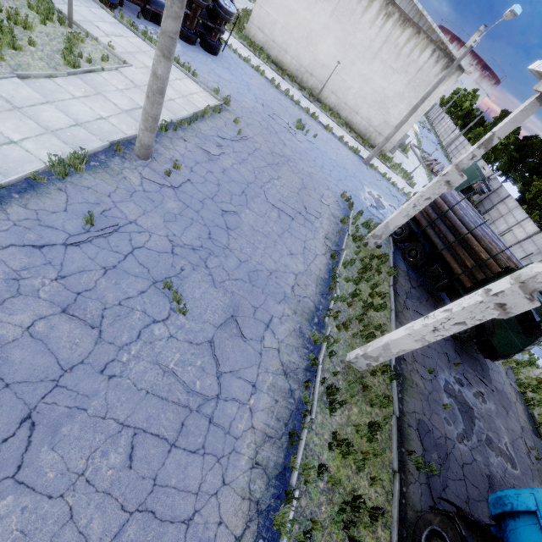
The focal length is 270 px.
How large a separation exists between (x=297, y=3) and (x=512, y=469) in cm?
3109

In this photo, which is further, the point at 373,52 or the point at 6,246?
the point at 373,52

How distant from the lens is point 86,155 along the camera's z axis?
7.50 meters

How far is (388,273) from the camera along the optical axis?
13281mm

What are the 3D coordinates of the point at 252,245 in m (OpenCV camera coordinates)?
(-0.63, -0.90, 9.42)

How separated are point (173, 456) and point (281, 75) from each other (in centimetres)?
2690

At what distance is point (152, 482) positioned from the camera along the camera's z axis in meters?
4.70

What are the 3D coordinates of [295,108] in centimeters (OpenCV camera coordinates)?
(188, -1217, 2034)

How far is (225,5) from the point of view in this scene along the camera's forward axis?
15508 mm

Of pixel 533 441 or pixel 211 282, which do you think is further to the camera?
pixel 533 441

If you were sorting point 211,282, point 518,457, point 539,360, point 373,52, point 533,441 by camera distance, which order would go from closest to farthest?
point 211,282, point 518,457, point 533,441, point 539,360, point 373,52

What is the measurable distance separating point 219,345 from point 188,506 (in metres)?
3.00

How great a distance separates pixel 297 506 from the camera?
566 centimetres

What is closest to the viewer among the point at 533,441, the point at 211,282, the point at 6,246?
the point at 6,246

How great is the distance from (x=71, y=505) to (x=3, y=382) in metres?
2.22

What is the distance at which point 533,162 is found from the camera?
39.5 metres

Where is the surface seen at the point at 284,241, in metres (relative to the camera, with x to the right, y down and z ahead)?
(0.51, -1.13, 10.46)

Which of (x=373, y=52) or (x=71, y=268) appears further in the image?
(x=373, y=52)

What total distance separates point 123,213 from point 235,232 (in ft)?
11.3

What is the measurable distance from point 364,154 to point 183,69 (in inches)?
610

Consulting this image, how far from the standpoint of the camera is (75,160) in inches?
281

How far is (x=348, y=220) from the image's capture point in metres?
13.9

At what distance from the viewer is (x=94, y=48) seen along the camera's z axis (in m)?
11.0
